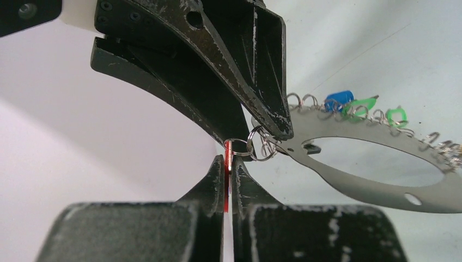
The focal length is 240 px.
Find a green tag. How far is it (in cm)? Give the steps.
Pixel: (400, 111)
Edge pixels: (394, 109), (400, 127)
Size in the image = √((400 - 394)² + (127 - 109)²) = 19 px
Real size ≈ 2.6 cm
Distance from the camera = focal length · real size / size in the image = 240 · 2.6 / 19 = 32.8 cm
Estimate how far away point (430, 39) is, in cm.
29.5
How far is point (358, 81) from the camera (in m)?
0.373
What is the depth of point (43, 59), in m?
0.644
